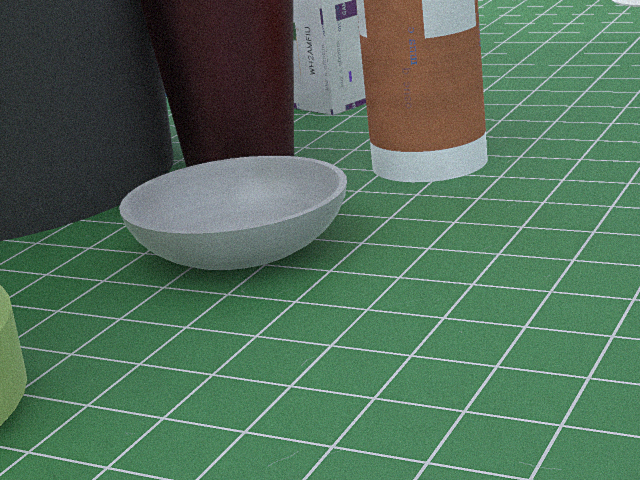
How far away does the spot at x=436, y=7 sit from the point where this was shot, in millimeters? Around 537 mm.
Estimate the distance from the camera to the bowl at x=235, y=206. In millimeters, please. The depth is 537 mm.
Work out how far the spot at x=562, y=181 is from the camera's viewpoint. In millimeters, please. Around 546 mm.
